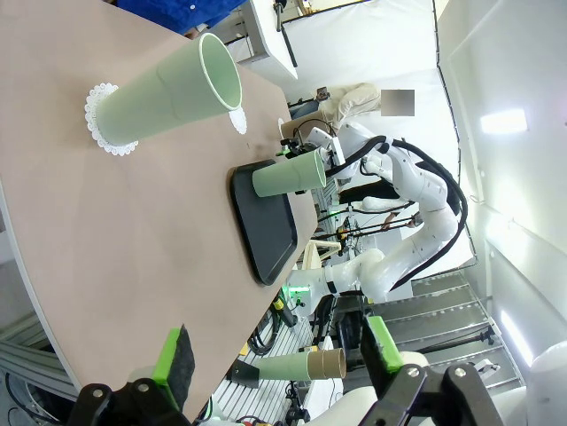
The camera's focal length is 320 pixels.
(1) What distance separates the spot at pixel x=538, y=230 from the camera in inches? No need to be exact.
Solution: 97 inches.
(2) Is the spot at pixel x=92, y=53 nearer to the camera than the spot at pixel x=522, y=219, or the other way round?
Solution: The spot at pixel x=92, y=53.
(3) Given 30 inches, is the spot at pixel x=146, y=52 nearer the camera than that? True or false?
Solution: True.
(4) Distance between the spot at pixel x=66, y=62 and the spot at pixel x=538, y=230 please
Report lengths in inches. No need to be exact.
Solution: 141 inches.
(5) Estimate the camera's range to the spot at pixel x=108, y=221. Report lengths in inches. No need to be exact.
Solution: 13 inches.
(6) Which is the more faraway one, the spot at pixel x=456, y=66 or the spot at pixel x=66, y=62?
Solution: The spot at pixel x=456, y=66.
